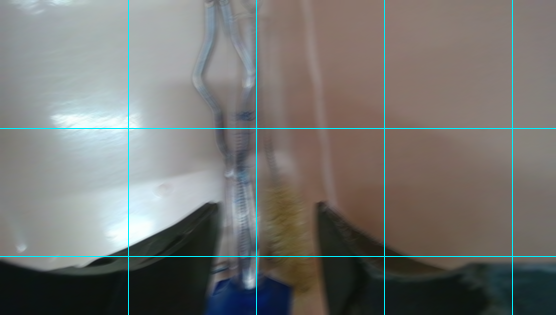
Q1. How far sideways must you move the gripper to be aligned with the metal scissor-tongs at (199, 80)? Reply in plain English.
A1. With respect to the gripper tips, the lateral displacement of the metal scissor-tongs at (199, 80) is 38 mm left.

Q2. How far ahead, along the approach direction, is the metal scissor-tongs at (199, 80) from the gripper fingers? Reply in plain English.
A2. The approach depth from the fingertips to the metal scissor-tongs at (199, 80) is about 56 mm.

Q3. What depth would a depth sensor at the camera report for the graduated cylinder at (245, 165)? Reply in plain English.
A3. Along the camera's viewing axis, the graduated cylinder at (245, 165) is 171 mm out.

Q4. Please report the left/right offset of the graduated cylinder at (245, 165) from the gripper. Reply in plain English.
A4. The horizontal offset in the image from the tool tip to the graduated cylinder at (245, 165) is 15 mm left.

